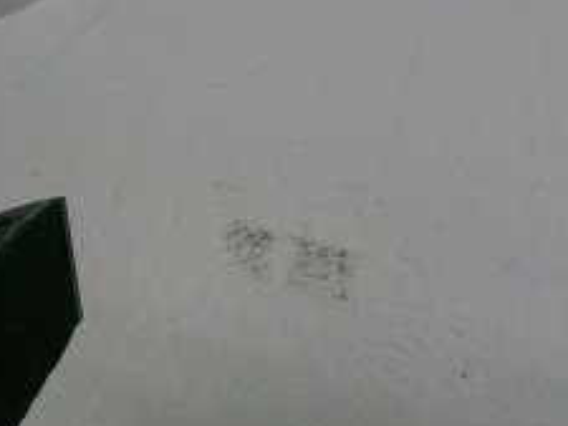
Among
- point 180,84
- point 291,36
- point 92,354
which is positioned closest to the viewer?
point 92,354

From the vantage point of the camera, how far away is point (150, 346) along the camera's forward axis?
7.08 inches

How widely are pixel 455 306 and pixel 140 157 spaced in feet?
0.481

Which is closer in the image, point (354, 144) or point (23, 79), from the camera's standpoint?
point (354, 144)

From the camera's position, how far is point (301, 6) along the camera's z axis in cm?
32.3

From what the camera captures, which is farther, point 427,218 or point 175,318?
point 427,218

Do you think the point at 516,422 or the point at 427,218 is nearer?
the point at 516,422

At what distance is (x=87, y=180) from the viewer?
0.237 meters

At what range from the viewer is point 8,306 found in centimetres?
7.4

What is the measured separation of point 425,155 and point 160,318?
0.125 metres

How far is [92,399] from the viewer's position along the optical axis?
0.169m

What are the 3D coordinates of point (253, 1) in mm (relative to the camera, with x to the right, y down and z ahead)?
(-19, -131, 334)

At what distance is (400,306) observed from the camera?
18.2 centimetres

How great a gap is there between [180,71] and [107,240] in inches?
4.53

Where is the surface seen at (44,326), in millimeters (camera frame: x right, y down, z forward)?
(-37, 17, 83)

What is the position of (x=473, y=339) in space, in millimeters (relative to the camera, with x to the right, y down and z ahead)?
(59, 39, 172)

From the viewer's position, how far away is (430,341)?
172mm

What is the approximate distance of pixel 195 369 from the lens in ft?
0.568

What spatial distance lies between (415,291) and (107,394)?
0.104m

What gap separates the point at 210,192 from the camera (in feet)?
0.738

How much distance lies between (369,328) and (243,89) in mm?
145

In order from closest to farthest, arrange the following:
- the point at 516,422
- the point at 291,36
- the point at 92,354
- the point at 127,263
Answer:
the point at 516,422
the point at 92,354
the point at 127,263
the point at 291,36

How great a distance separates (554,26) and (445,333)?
0.198 metres
